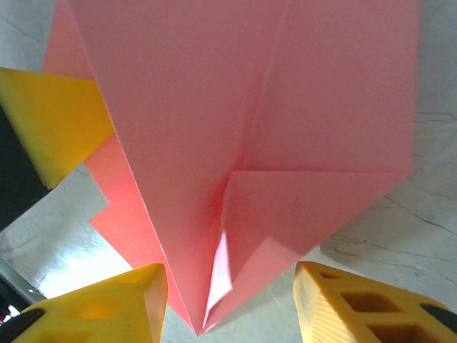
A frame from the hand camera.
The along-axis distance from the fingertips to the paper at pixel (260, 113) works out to 19 millimetres.
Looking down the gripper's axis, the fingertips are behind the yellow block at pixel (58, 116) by 12 millimetres.
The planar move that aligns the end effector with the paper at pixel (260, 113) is 10 millimetres right and 50 millimetres up.
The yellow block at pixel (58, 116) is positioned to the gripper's left.
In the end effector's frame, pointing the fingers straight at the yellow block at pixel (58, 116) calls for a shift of 50 millimetres left and 51 millimetres up.
